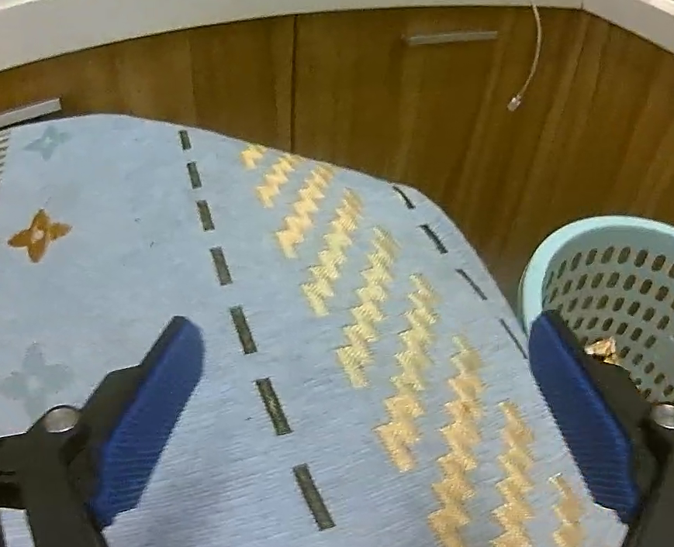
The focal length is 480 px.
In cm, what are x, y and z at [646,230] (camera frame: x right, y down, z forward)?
(29.1, -3.1, 38.2)

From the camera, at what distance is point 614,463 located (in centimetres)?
6.6

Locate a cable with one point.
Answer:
(537, 38)

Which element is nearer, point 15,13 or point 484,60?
point 15,13

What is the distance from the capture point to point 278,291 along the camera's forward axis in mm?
227

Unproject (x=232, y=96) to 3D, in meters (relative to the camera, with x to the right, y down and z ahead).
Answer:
(-0.102, -0.166, 0.425)

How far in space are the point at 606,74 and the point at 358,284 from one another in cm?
58.1

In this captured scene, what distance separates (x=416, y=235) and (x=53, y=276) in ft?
0.678

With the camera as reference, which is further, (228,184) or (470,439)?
(228,184)

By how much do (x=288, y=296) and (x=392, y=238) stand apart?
0.072 meters

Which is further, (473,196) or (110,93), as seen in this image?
(473,196)

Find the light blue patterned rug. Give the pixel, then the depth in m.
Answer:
[213, 271], 0.233 m

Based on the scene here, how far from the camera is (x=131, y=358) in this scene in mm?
198

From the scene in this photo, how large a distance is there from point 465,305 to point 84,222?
0.714 feet

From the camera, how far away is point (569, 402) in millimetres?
86

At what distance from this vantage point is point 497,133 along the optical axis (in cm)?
66.7

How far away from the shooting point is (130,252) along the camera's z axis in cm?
23.9

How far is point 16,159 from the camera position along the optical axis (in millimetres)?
287

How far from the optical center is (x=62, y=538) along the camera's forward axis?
1.98 inches
